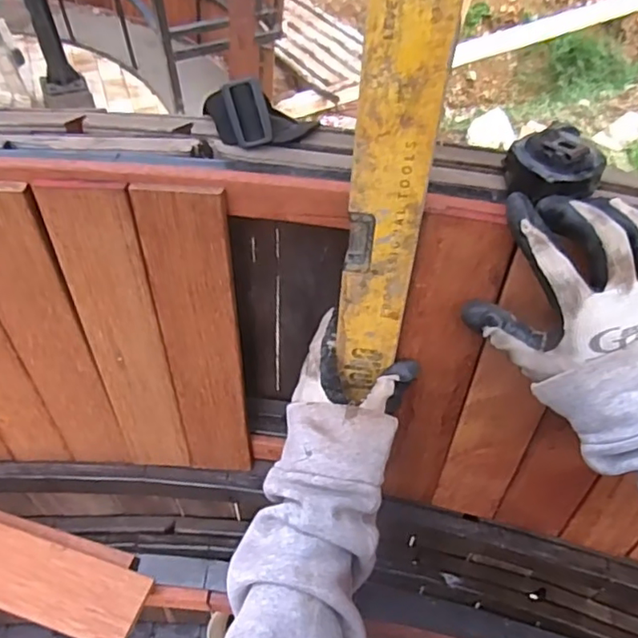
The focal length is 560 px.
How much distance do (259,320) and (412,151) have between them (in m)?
0.27

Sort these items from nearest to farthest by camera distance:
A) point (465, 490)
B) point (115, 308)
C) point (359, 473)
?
point (359, 473) < point (115, 308) < point (465, 490)

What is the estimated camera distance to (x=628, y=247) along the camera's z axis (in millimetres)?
336

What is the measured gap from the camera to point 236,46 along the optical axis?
39.9cm

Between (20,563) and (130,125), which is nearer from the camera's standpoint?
(130,125)

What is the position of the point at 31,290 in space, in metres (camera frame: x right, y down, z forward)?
(-0.231, -0.022, 0.458)

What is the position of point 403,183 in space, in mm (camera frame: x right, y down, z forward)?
(54, -86, 361)

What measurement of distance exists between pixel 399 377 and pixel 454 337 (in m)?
0.05

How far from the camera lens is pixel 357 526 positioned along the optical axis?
0.42 metres

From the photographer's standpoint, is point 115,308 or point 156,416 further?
point 156,416

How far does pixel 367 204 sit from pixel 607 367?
0.599ft

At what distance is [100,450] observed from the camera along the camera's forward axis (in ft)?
1.97

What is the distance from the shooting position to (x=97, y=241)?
0.43 meters

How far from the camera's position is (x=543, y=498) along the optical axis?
0.53 m

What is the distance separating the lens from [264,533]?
1.451 ft

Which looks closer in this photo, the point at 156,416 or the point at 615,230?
the point at 615,230

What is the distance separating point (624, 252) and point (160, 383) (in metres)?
0.40

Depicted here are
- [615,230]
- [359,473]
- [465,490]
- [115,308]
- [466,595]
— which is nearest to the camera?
[615,230]

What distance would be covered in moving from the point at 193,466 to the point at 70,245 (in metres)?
0.28

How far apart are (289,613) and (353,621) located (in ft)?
0.17

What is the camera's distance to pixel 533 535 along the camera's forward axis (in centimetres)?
56.0

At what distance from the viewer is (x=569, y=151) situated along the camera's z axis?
36.5cm

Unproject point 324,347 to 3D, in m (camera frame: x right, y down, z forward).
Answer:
(0.004, 0.023, 0.456)
